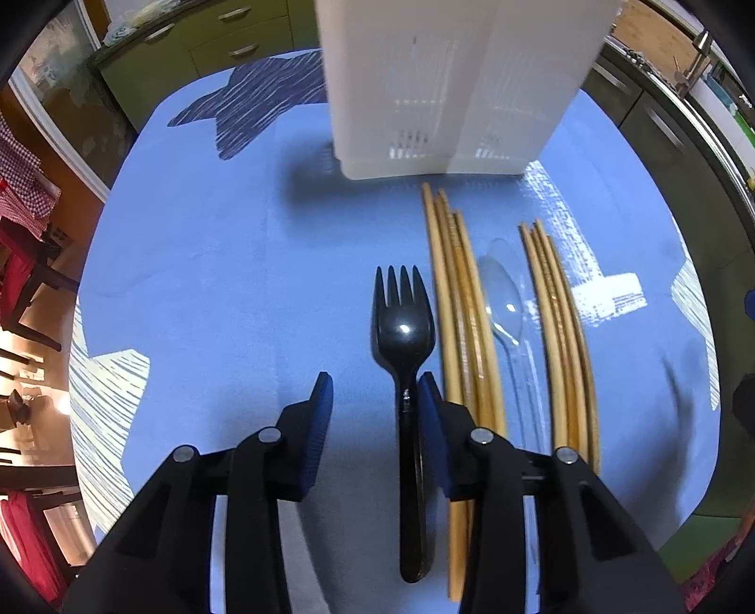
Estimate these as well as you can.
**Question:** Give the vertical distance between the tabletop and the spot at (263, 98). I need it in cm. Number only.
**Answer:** 0.0

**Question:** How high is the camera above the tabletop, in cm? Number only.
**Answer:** 13.5

